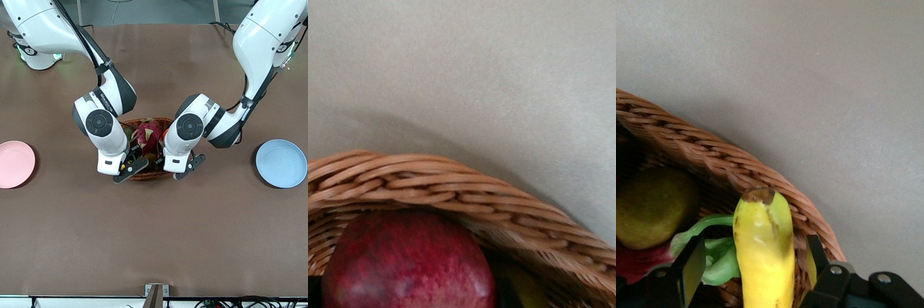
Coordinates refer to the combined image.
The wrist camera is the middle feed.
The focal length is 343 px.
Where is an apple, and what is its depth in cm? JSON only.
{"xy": [408, 296], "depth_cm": 11.9}
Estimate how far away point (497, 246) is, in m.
0.192
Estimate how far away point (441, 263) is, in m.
0.126
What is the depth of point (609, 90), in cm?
18.6
